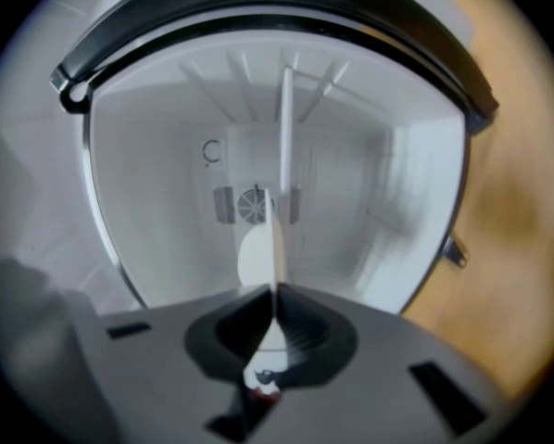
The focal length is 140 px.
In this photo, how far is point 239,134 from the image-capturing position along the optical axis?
0.240 meters

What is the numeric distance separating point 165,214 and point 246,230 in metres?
0.178

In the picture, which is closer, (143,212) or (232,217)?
(143,212)

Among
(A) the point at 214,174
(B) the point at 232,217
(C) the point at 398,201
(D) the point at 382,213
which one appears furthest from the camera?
(B) the point at 232,217

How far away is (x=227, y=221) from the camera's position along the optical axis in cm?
31.4

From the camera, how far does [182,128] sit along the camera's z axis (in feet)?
0.643

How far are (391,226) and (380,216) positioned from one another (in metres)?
0.034

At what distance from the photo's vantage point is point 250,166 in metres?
0.267

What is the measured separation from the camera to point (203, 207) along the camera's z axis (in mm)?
296

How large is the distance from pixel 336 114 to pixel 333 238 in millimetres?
272

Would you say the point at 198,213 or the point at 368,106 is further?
the point at 198,213

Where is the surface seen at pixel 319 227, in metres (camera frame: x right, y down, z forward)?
(0.101, 0.014, 0.328)

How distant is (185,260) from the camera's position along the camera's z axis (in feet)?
0.781

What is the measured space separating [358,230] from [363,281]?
120 mm

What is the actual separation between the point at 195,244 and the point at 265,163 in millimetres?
229

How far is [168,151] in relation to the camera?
17.5 cm

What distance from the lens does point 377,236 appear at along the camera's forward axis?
247 mm

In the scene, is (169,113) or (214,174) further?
(214,174)

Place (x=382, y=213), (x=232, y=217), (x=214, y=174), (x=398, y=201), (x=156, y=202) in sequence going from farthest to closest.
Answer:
(x=232, y=217) → (x=214, y=174) → (x=382, y=213) → (x=398, y=201) → (x=156, y=202)

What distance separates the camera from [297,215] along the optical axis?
0.313 m

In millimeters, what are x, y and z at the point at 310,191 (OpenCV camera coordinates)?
(73, -65, 291)

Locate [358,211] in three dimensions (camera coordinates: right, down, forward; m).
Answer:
(0.196, -0.023, 0.307)

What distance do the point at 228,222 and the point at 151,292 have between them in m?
0.207
